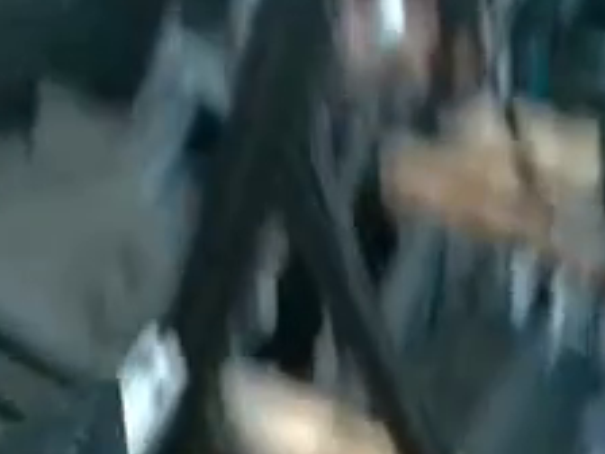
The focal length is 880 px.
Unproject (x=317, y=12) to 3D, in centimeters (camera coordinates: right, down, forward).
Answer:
(0.7, -9.6, 40.0)

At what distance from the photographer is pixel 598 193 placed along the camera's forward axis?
1441 mm

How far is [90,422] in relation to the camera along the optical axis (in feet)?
0.298

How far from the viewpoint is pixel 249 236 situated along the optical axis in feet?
1.437

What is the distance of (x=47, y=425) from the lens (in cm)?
8.8

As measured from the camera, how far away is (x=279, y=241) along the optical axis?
0.440 meters

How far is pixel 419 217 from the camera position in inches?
57.23

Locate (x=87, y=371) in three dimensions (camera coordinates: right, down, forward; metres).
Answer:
(-0.139, 0.094, 0.566)

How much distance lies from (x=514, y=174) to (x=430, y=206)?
6.53 inches

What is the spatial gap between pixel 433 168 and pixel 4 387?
0.982 m

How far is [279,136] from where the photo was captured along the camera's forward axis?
417 millimetres

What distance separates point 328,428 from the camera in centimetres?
61.2

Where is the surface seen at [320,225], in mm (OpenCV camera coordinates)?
(9, 0, 422)

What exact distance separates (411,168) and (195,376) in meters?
0.991

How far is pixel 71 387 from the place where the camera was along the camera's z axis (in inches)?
21.85
